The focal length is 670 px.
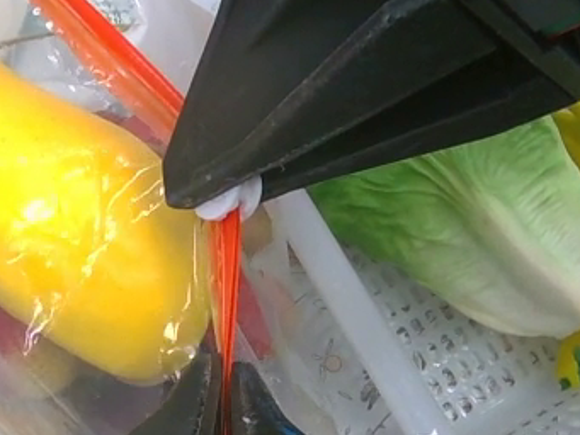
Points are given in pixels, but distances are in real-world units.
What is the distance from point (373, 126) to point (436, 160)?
0.566 ft

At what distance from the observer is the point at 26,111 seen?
0.184 metres

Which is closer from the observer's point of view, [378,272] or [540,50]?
[540,50]

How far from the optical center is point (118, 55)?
0.175 m

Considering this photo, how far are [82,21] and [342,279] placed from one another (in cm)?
14.6

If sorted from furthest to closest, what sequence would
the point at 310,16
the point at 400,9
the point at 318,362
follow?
the point at 318,362 → the point at 310,16 → the point at 400,9

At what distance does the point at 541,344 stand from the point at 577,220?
9.4 centimetres

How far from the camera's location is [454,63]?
4.54 inches

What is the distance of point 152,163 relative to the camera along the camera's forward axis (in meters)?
0.184

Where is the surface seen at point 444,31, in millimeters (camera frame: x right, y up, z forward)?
(23, 27, 105)

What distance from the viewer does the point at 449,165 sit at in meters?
0.305

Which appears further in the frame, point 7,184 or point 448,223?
point 448,223

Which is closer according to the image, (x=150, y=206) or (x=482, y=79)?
(x=482, y=79)

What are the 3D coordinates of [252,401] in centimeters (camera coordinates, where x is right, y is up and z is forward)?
(-0.6, -3.1, 11.0)

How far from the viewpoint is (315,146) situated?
0.452 feet

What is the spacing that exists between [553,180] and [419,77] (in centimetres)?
21.5

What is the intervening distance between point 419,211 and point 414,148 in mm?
172

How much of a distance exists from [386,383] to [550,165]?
127mm

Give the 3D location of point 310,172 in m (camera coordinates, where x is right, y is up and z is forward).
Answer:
(0.004, 0.010, 0.151)

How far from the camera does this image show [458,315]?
376 millimetres

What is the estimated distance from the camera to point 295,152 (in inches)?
5.44

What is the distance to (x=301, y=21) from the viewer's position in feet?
0.428

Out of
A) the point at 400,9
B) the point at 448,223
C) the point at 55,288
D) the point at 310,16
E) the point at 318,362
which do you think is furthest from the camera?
the point at 318,362
